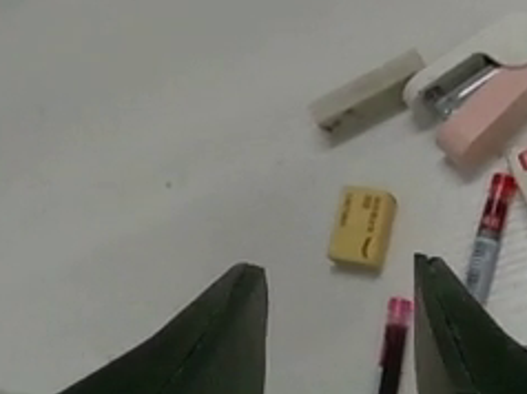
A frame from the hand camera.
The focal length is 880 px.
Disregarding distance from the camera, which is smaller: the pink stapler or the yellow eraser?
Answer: yellow eraser
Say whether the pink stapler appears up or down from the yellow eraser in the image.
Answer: up
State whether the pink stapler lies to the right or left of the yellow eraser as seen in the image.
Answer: right
